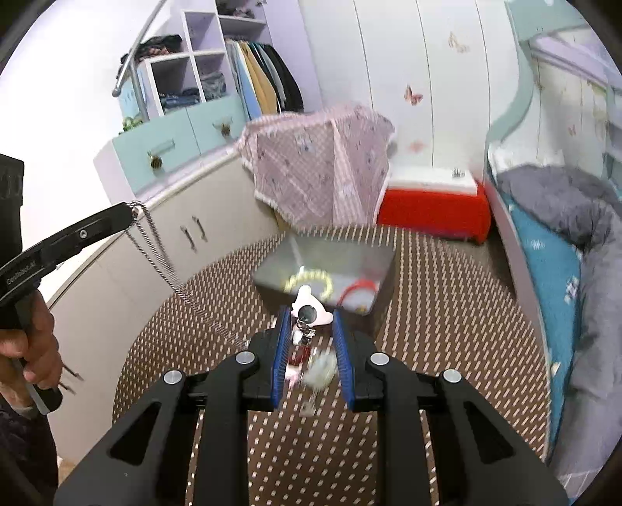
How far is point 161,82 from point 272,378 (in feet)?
4.535

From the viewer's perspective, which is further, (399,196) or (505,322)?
(399,196)

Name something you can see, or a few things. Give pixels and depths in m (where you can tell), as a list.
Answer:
- white charm (311, 302)
- round table (447, 311): 0.247 m
- yellow bead bracelet (304, 279)
- grey tray (350, 253): 0.292 m

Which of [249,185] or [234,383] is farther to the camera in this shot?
[249,185]

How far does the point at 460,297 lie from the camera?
0.840ft

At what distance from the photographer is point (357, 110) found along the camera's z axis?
1101 millimetres

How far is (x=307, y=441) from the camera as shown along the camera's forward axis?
0.559 feet

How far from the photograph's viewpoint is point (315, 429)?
0.589 feet

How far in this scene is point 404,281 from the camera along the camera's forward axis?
0.300m

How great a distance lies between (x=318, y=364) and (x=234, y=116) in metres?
1.224

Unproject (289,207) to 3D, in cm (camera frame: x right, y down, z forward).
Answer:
(-10.1, -23.4, 118.0)

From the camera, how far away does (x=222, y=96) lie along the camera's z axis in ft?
3.312

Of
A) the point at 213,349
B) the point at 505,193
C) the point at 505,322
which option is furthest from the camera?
the point at 505,193

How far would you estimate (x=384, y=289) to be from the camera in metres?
0.231

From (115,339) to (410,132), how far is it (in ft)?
6.124

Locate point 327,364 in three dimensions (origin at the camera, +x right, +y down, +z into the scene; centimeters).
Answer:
(1.8, 11.1, 22.4)

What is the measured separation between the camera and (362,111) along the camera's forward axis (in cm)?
110.5

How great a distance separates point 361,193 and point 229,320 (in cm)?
90.0
